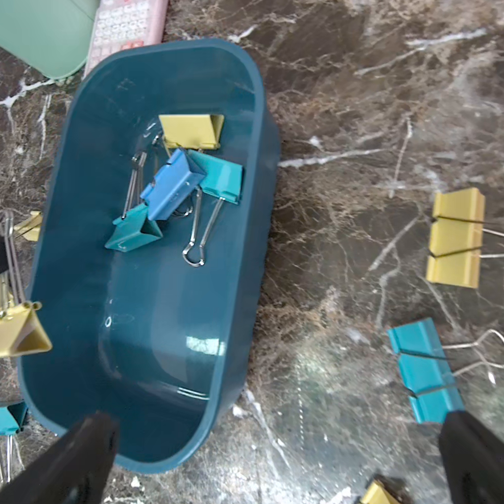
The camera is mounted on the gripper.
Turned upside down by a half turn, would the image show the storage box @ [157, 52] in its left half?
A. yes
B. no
B.

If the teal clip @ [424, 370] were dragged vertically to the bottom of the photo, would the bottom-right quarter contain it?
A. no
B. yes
B.

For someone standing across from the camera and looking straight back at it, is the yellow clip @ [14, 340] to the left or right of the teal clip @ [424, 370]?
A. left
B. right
B.

